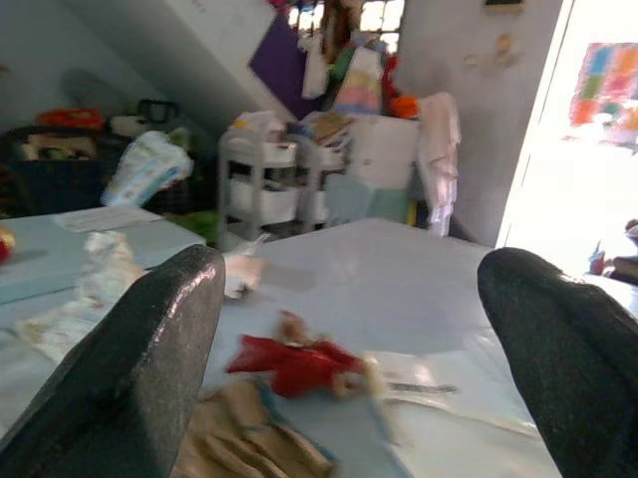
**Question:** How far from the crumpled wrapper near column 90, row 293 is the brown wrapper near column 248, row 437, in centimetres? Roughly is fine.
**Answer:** Measured point to point, the brown wrapper near column 248, row 437 and the crumpled wrapper near column 90, row 293 are 20 cm apart.

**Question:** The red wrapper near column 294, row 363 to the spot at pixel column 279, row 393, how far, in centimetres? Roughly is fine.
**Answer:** The red wrapper near column 294, row 363 and the spot at pixel column 279, row 393 sit about 2 cm from each other.

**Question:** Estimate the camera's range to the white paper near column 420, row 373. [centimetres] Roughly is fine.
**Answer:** The camera's distance to the white paper near column 420, row 373 comes out to 32 cm.

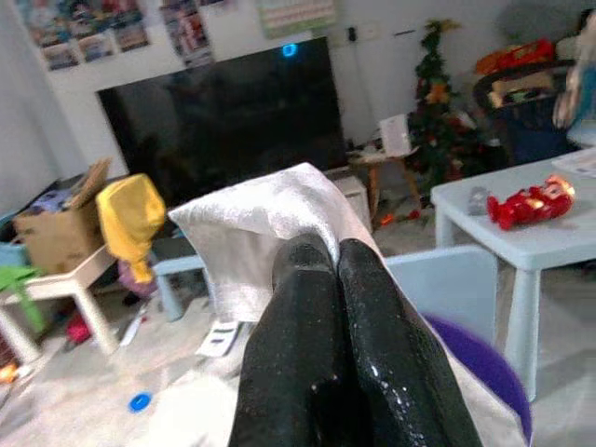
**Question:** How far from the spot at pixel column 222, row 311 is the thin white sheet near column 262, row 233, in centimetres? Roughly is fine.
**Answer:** Measured point to point, the thin white sheet near column 262, row 233 and the spot at pixel column 222, row 311 are 5 cm apart.

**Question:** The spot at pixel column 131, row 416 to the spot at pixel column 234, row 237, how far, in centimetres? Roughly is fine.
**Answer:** The spot at pixel column 131, row 416 and the spot at pixel column 234, row 237 sit about 132 cm from each other.

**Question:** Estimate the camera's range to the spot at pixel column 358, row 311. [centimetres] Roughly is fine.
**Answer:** The camera's distance to the spot at pixel column 358, row 311 comes out to 7 cm.

